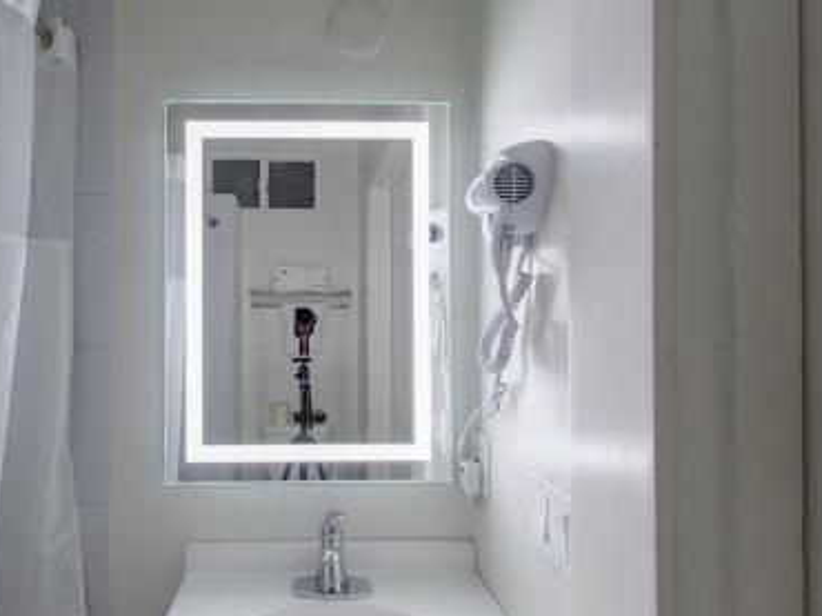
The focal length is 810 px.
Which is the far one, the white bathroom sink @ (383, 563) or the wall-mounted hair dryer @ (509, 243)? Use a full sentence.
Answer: For the white bathroom sink @ (383, 563) versus the wall-mounted hair dryer @ (509, 243), the deeper object is the white bathroom sink.
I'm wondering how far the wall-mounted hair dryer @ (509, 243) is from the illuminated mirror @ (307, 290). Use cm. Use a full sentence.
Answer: The distance from the illuminated mirror @ (307, 290) to the wall-mounted hair dryer @ (509, 243) is 50.8 cm.
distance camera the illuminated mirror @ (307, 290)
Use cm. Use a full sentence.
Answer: In camera coordinates, the illuminated mirror @ (307, 290) has a depth of 168.7 cm.
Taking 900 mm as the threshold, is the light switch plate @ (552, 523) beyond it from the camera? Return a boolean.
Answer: True
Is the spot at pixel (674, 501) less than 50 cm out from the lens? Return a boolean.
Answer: False
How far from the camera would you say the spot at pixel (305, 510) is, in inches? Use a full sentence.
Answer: The range from the camera to the spot at pixel (305, 510) is 65.2 in.
